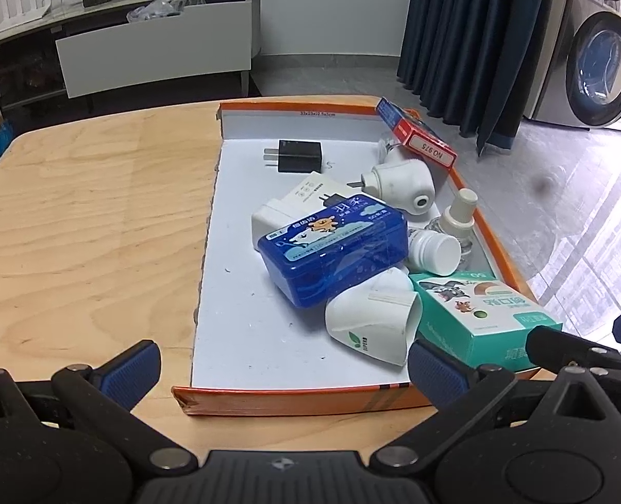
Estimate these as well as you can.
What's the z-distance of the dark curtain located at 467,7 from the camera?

Around 1073 millimeters.

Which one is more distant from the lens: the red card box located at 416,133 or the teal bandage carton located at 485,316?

The red card box, it's more distant.

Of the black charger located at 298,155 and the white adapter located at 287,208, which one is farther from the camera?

The black charger is farther.

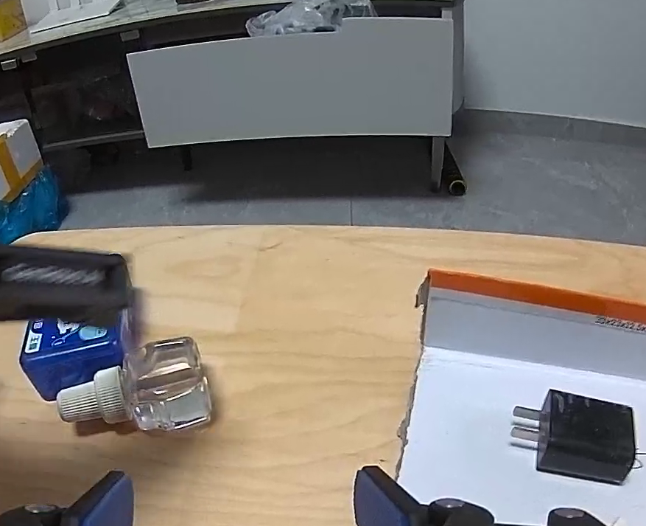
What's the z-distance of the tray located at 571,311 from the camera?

Around 255 millimeters.

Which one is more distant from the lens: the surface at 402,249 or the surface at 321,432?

The surface at 402,249, it's more distant.

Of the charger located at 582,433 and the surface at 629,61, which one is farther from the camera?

The surface at 629,61 is farther.

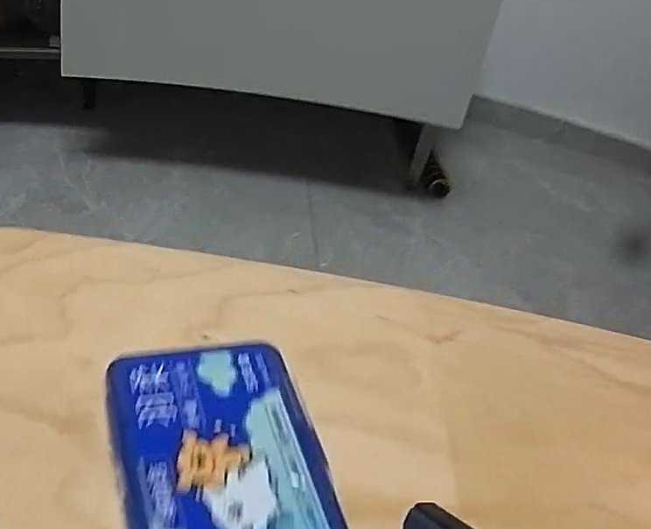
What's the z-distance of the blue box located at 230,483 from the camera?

Around 172 millimeters.

